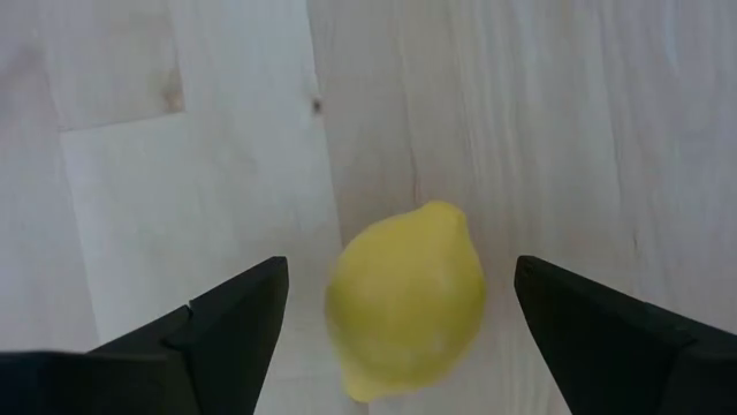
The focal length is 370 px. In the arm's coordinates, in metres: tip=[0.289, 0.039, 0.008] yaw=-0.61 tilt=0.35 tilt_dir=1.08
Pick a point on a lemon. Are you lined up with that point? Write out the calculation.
Lemon: at (405, 296)
Going straight down, the gripper lands at: (406, 276)
Error right in the picture ≈ -0.001 m
Error up in the picture ≈ -0.002 m
Picture right, in the arm's axes = (cos(yaw), sin(yaw)) = (cos(-0.61), sin(-0.61)) = (0.820, -0.573)
Picture up, in the arm's axes = (-sin(yaw), cos(yaw)) = (0.573, 0.820)
Move = error right * picture right + error up * picture up = -0.001 * (0.820, -0.573) + (-0.002) * (0.573, 0.820) = (-0.002, -0.001) m
Target = tip + move = (0.289, 0.039) + (-0.002, -0.001) = (0.287, 0.038) m
Length of the move = sqrt((-0.002)^2 + (-0.001)^2) = 0.002 m
Lined up (within 0.02 m)? 0.002 < 0.02, so yes
